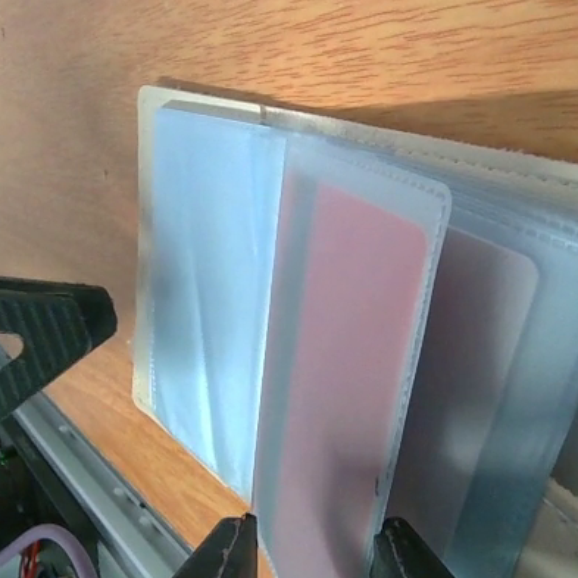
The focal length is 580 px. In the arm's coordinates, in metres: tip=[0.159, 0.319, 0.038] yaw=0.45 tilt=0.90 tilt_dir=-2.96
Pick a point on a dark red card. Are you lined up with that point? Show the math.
Dark red card: at (352, 331)
Going straight down, the gripper lands at: (342, 534)
Offset right in the picture ~ -0.001 m
Offset up in the picture ~ 0.035 m
Picture right, in the arm's axes = (cos(yaw), sin(yaw)) = (cos(0.45), sin(0.45)) = (0.900, 0.435)
Picture up, in the arm's axes = (-sin(yaw), cos(yaw)) = (-0.435, 0.900)
Move = offset right * picture right + offset up * picture up = -0.001 * (0.900, 0.435) + 0.035 * (-0.435, 0.900) = (-0.016, 0.031) m
Goal = tip + move = (0.159, 0.319) + (-0.016, 0.031) = (0.143, 0.350) m
Length of the move = sqrt((-0.016)**2 + 0.031**2) = 0.035 m
Lined up (within 0.02 m)? 0.035 >= 0.02, so no
